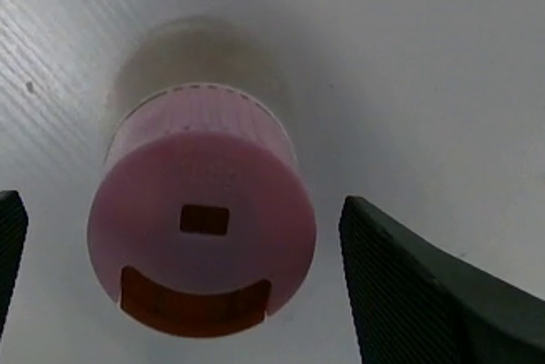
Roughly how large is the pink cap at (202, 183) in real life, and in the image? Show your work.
Physical span ≈ 5.2 cm
Endpoints: (202, 85), (202, 336)
Span in the image = 336 − 85 = 251 px
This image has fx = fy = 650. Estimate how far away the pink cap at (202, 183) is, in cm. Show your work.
Distance from the camera = focal length × physical span ÷ span in the image = 650 × 5.2 ÷ 251 = 13.5 cm
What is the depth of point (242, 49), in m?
0.223
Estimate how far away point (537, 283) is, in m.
0.252
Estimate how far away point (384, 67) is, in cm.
22.7
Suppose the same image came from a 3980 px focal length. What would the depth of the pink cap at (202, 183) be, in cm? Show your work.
Distance from the camera = focal length × physical span ÷ span in the image = 3980 × 5.2 ÷ 251 = 82.5 cm
